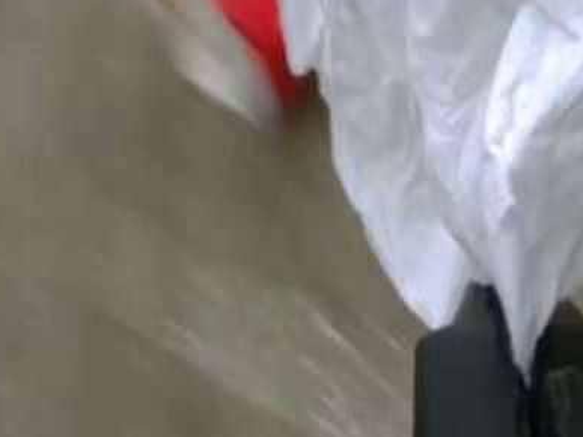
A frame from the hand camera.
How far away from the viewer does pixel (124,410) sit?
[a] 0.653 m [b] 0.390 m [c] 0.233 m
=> [b] 0.390 m
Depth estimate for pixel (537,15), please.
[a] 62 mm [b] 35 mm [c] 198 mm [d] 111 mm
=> [d] 111 mm
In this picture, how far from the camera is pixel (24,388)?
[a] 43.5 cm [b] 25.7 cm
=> [a] 43.5 cm
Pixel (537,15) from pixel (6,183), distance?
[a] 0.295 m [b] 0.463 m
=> [b] 0.463 m
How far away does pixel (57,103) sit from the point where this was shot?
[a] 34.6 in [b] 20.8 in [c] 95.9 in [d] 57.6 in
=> [b] 20.8 in
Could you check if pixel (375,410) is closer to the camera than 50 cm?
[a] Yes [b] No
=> [a] Yes
